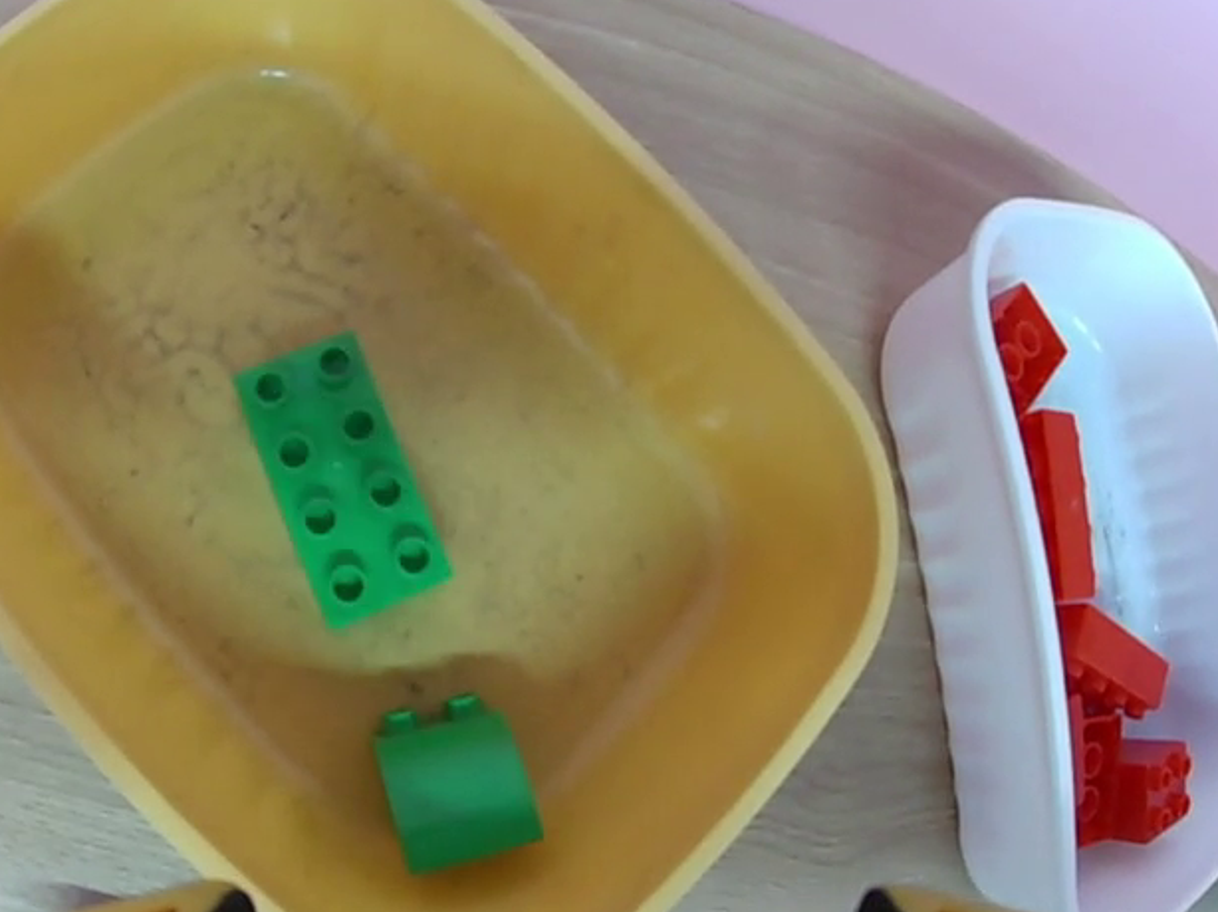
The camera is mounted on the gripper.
- What gripper opening do I need for the green lego at pixel (358,520), in mm?
- About 30 mm.
- What's the physical length of the green lego at pixel (358,520), in mm?
- About 63 mm.
